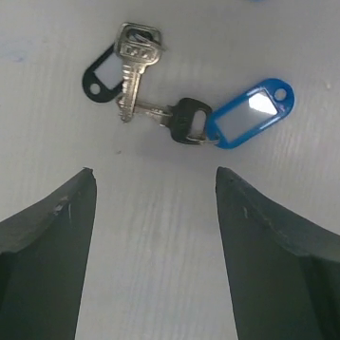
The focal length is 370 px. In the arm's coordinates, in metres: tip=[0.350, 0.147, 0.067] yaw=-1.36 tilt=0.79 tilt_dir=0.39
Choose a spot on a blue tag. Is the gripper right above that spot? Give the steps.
Blue tag: pixel (254, 113)
Spot straight below the gripper: (174, 153)
Error right in the image ≈ 0.042 m
Error up in the image ≈ 0.023 m
Image right, in the arm's axes = (cos(yaw), sin(yaw)) = (cos(-1.36), sin(-1.36)) = (0.209, -0.978)
Image up, in the arm's axes = (-sin(yaw), cos(yaw)) = (0.978, 0.209)
Move = error right × image right + error up × image up = 0.042 × (0.209, -0.978) + 0.023 × (0.978, 0.209) = (0.031, -0.036) m
Goal = tip + move = (0.350, 0.147) + (0.031, -0.036) = (0.381, 0.111) m
Distance to move = √(0.031² + (-0.036)²) = 0.048 m
Lined up (within 0.02 m)? 0.048 ≥ 0.02, so no
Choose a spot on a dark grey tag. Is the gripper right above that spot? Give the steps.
Dark grey tag: pixel (103, 76)
Spot straight below the gripper: (174, 153)
Error right in the image ≈ -0.040 m
Error up in the image ≈ 0.042 m
Image right, in the arm's axes = (cos(yaw), sin(yaw)) = (cos(-1.36), sin(-1.36)) = (0.209, -0.978)
Image up, in the arm's axes = (-sin(yaw), cos(yaw)) = (0.978, 0.209)
Move = error right × image right + error up × image up = -0.040 × (0.209, -0.978) + 0.042 × (0.978, 0.209) = (0.033, 0.048) m
Goal = tip + move = (0.350, 0.147) + (0.033, 0.048) = (0.383, 0.195) m
Distance to move = √(0.033² + 0.048²) = 0.058 m
Lined up (within 0.02 m)? 0.058 ≥ 0.02, so no
